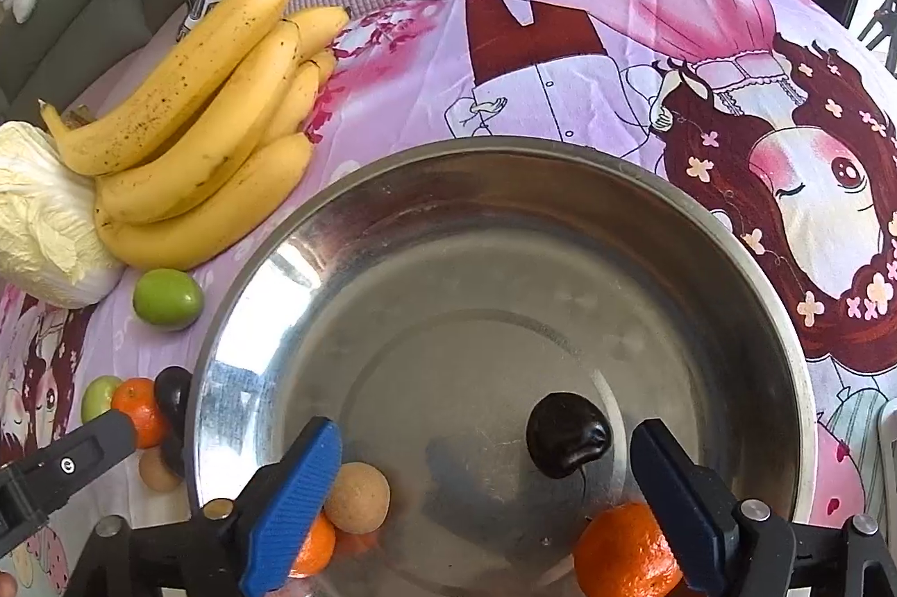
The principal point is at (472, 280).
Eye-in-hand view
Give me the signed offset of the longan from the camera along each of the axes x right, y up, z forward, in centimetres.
(-4.5, -6.9, 13.7)
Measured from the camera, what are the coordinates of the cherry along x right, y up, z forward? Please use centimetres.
(2.8, -4.2, 13.3)
